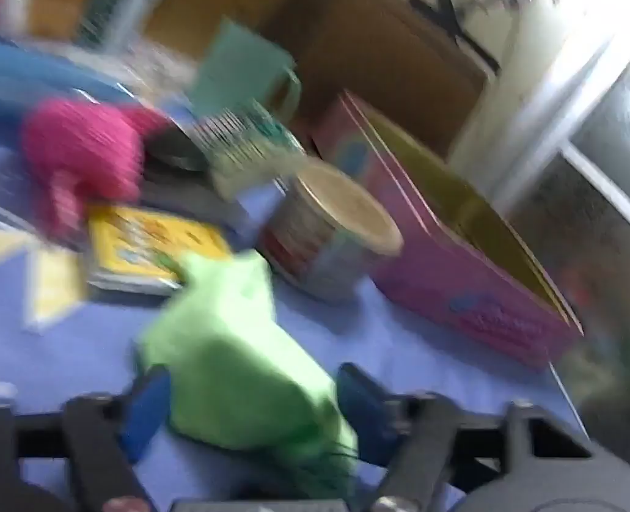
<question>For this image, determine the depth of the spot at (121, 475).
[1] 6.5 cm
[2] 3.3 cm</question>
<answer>1</answer>
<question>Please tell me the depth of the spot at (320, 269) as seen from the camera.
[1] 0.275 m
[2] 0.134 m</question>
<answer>1</answer>
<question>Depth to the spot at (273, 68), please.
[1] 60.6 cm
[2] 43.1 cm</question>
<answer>2</answer>
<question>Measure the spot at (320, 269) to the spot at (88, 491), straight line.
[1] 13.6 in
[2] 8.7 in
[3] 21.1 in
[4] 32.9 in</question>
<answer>2</answer>
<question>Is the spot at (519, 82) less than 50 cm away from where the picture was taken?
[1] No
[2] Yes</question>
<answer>1</answer>
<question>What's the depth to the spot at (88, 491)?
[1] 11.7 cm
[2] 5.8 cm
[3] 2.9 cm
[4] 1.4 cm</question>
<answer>2</answer>
